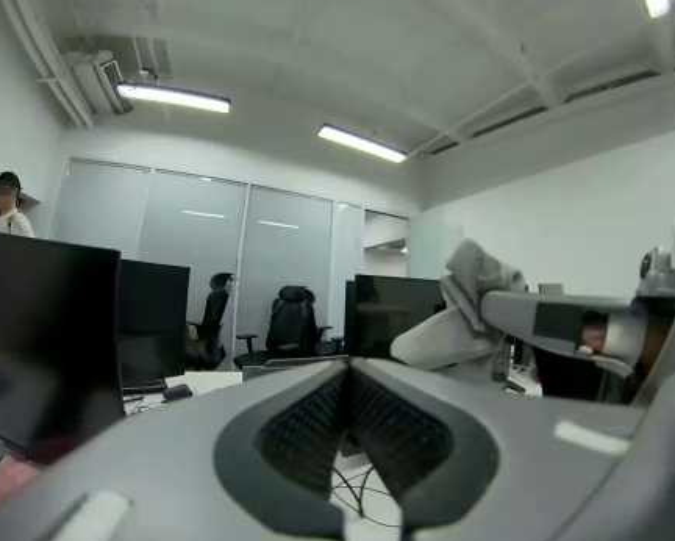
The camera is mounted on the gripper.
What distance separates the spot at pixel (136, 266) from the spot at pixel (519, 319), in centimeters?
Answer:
85.2 centimeters
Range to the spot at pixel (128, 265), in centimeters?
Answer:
56.8 centimeters
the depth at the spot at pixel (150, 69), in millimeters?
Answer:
1320 millimeters
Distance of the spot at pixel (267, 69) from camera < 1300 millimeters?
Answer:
No
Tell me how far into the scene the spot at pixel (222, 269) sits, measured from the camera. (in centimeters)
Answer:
258.5 centimeters
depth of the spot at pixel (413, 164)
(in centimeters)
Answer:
389.9 centimeters
